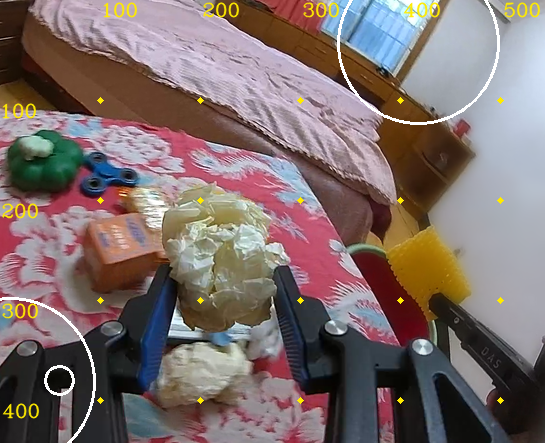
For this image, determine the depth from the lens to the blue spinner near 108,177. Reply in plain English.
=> 291 mm.
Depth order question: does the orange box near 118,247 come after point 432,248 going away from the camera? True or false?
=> False
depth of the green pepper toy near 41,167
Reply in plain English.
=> It's roughly 224 mm from the lens.
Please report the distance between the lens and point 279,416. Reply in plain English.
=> Point 279,416 sits about 215 mm away.
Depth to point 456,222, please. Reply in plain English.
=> Roughly 1857 mm from the viewpoint.
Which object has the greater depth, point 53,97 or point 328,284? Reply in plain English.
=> Point 53,97, it's more distant.
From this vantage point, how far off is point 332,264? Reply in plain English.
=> Maybe 403 mm.
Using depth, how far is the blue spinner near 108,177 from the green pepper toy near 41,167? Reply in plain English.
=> About 81 mm.
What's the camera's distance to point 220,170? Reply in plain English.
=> It's 428 mm away.
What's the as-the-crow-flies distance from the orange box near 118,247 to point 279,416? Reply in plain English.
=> roughly 194 mm
